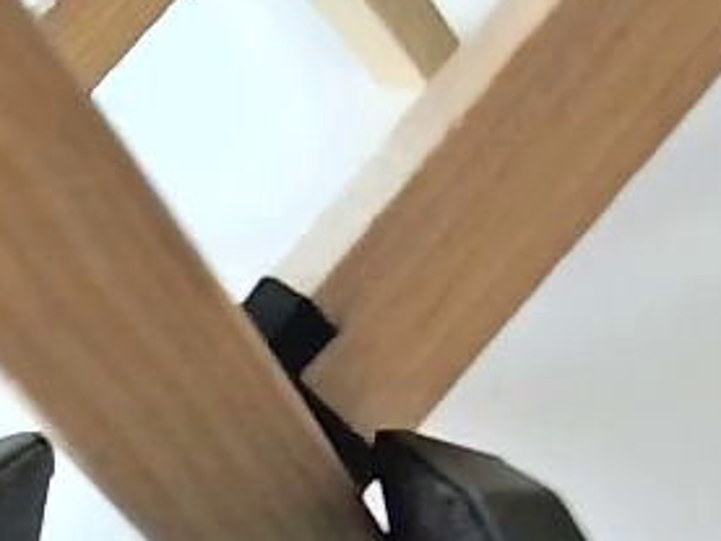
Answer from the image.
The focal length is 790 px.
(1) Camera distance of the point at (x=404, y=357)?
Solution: Approx. 10.8 centimetres.
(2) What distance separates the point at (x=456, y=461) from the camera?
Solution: Approx. 8.4 centimetres.
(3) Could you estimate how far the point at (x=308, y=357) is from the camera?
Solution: Approx. 10.0 centimetres.
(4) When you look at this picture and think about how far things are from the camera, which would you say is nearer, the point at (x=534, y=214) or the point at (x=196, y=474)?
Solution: The point at (x=196, y=474).
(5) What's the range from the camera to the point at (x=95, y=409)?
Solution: Approx. 7.7 centimetres.
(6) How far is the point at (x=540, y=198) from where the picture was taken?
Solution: Approx. 11.8 centimetres.
